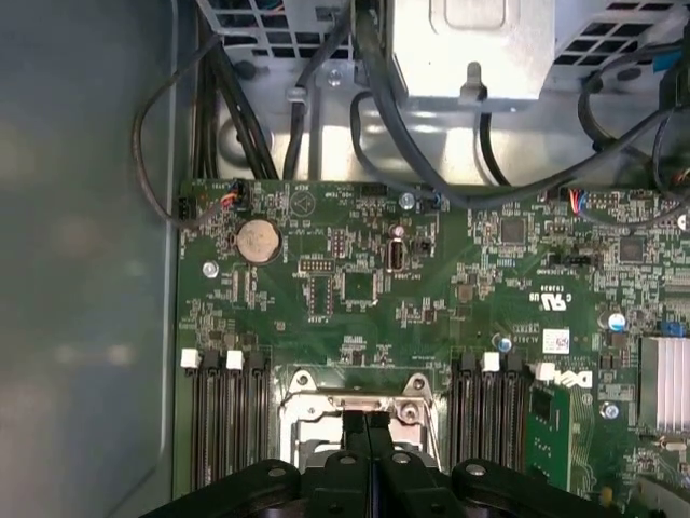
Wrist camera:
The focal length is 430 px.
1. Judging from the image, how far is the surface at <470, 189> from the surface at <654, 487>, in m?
Approx. 0.147 m
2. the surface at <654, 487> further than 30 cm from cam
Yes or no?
No
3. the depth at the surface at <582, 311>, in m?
Approx. 0.206 m
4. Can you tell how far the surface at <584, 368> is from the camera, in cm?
Approx. 20.5 cm
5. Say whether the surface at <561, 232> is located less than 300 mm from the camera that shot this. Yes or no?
Yes
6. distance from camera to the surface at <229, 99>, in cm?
Approx. 21.6 cm
